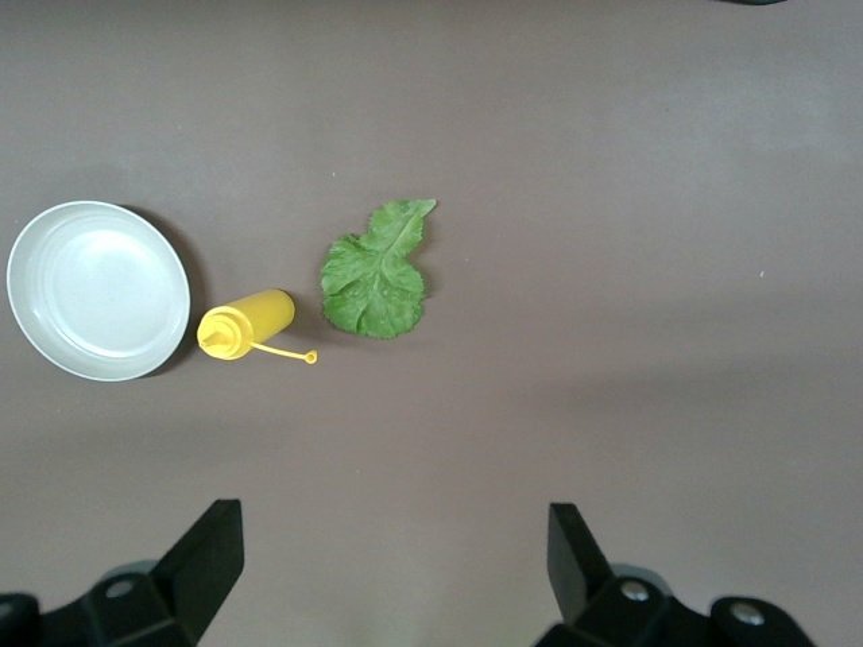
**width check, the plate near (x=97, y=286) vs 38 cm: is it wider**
No

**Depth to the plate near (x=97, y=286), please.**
Around 57.9 cm

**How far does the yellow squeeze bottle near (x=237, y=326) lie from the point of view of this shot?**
Around 44.5 cm

